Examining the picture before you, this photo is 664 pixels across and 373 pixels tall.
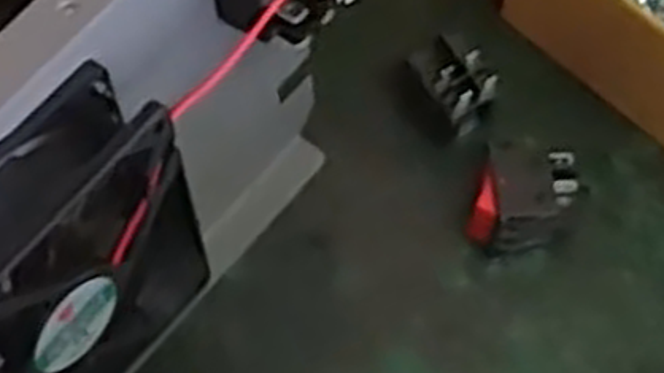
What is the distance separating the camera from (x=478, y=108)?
42.6 cm

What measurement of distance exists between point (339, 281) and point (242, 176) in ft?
0.162

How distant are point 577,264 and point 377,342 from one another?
2.85 inches

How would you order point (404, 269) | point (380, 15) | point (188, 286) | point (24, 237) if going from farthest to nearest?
point (380, 15)
point (404, 269)
point (188, 286)
point (24, 237)

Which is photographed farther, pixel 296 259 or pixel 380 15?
pixel 380 15

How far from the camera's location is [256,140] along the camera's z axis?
0.410 m

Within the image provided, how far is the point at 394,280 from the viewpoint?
40.5 cm

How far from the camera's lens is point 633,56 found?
1.343ft

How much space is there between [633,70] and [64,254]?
207 millimetres

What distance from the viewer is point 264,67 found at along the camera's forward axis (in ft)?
1.281

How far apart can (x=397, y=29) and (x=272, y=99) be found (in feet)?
0.268

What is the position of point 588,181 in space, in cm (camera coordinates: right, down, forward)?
(8.8, -0.2, 41.9)

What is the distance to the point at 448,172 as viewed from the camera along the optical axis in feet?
1.389

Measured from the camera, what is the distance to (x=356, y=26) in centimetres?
46.9

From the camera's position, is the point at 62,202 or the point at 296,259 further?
the point at 296,259

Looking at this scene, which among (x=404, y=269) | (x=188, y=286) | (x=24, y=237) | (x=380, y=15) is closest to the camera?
(x=24, y=237)

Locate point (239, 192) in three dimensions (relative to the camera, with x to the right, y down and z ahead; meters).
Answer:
(-0.032, 0.002, 0.417)

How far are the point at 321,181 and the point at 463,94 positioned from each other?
0.057 m

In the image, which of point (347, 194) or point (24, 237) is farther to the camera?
point (347, 194)

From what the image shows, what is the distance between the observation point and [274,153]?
42.4 centimetres

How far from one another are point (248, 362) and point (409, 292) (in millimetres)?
58

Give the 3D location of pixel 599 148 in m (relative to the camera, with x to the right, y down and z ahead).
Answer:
(0.094, -0.013, 0.427)

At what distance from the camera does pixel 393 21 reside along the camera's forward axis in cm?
46.7
